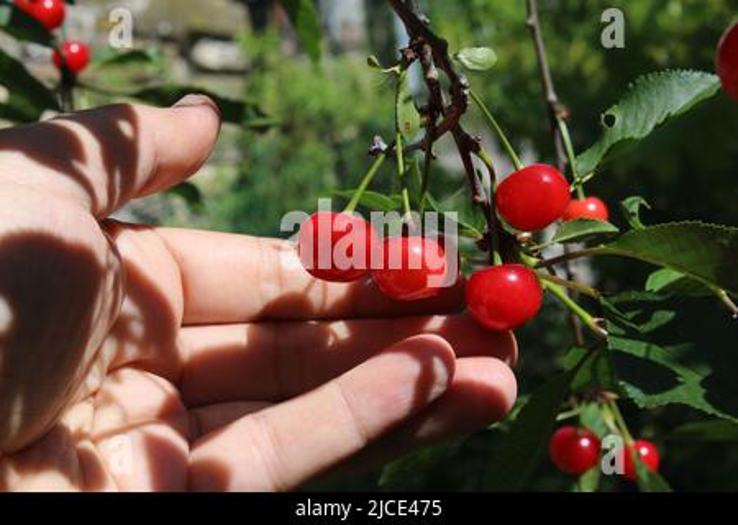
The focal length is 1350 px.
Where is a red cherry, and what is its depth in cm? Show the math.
Location: (335, 246)
Edges: (299, 237), (369, 256)
Span in pixels = √((369 − 299)² + (256 − 237)²) = 73 px
Physical span ≈ 1.9 cm
Depth = focal length × physical span ÷ span in pixels = 1350 × 1.9 ÷ 73 = 35.1 cm
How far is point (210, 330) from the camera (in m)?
0.43
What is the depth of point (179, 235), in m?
0.44
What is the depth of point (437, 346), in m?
0.37
